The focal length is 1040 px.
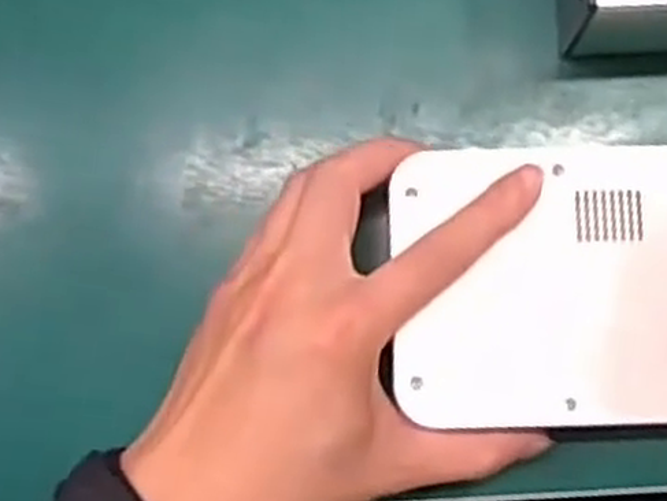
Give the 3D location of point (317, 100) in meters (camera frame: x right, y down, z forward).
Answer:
(-0.007, -0.063, 0.437)

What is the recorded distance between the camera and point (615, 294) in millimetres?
360

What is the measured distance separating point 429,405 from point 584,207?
8.9 centimetres

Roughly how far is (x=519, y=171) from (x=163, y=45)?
6.75 inches

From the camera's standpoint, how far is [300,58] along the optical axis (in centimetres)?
44.0

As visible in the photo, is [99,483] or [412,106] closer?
[99,483]

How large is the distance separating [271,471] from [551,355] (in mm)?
103

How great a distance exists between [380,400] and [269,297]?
0.169 feet

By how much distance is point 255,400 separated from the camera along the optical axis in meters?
0.345

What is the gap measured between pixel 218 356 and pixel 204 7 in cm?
16.3

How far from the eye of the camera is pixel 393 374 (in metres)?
0.358

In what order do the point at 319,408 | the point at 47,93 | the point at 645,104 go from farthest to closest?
the point at 47,93 > the point at 645,104 > the point at 319,408

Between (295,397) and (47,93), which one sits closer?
(295,397)

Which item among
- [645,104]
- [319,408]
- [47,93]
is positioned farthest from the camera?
[47,93]

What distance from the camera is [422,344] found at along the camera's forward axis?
36.0 cm

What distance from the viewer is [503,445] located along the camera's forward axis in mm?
372

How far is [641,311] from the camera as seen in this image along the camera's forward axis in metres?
0.359

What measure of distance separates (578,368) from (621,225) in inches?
2.11

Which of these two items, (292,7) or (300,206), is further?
(292,7)

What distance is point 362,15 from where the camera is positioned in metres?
0.435

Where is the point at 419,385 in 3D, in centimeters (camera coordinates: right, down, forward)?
(3.0, 4.6, 35.7)

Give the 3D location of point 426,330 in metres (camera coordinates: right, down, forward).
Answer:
(0.032, 0.028, 0.361)

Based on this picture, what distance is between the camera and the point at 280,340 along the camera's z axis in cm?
34.7
